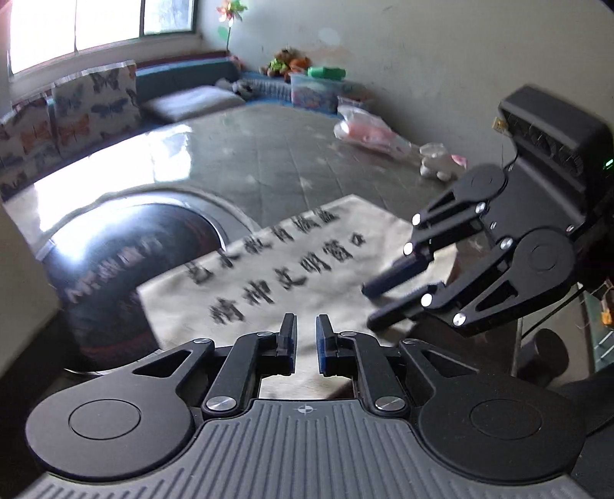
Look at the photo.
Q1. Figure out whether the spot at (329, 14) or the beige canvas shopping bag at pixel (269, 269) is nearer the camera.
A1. beige canvas shopping bag at pixel (269, 269)

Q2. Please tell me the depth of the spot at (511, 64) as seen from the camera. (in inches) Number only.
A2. 44.2

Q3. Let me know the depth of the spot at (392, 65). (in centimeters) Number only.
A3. 158.5

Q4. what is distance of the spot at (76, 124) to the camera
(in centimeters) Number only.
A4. 115.9

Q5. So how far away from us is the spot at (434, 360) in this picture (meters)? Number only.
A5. 0.080

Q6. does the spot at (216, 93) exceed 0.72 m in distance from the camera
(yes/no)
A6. Yes.

